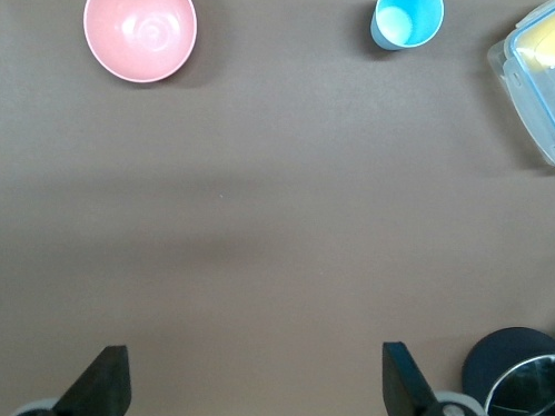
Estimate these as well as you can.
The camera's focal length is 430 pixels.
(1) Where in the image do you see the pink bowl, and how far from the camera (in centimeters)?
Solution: (140, 22), 54 centimetres
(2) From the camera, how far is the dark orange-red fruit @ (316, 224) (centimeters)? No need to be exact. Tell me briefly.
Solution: I can't find the dark orange-red fruit in this picture.
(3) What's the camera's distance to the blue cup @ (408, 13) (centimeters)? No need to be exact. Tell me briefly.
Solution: Roughly 53 centimetres.
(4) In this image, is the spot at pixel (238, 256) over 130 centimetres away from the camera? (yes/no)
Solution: no
